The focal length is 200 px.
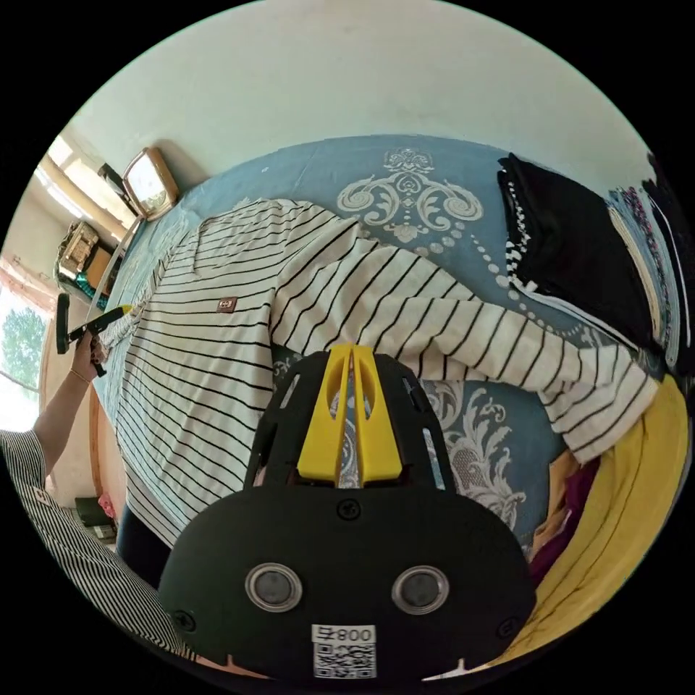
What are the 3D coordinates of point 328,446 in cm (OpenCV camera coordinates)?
(-0.8, 3.2, 6.7)

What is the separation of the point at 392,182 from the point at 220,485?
1.955 feet

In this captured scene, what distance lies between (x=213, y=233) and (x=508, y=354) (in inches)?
24.77

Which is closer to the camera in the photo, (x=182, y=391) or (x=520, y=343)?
(x=520, y=343)

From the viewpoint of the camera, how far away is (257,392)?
9.62 inches

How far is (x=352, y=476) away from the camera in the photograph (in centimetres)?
20.2

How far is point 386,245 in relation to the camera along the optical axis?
27.0cm

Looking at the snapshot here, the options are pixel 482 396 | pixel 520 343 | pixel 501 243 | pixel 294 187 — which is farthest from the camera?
pixel 294 187

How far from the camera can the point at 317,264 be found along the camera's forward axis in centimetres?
26.7

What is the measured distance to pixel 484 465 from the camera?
0.17m

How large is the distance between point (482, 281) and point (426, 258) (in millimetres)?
83

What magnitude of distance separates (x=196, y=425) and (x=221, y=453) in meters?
0.07

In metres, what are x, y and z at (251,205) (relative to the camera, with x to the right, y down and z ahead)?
(-0.238, -0.358, 0.380)

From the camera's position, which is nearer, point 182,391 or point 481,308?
point 481,308

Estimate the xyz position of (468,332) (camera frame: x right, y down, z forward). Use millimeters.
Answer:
(127, -24, 199)

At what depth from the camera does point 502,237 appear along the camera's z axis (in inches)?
9.20

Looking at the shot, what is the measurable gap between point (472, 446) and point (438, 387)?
0.249ft

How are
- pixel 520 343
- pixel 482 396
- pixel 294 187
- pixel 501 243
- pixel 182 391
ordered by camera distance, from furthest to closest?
pixel 294 187
pixel 182 391
pixel 501 243
pixel 482 396
pixel 520 343

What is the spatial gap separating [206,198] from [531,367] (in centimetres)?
95.8

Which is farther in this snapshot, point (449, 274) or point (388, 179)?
point (388, 179)

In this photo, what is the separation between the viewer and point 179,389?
287 mm

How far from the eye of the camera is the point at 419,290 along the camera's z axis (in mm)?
230

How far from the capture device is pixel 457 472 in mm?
179
